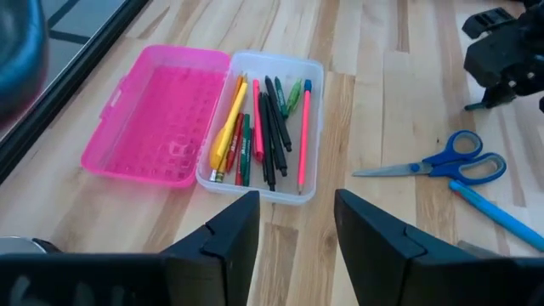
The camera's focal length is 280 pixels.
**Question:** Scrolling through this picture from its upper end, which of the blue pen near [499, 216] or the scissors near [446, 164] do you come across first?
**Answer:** the scissors

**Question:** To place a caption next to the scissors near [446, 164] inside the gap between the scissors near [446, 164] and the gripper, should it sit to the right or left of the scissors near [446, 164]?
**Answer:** left

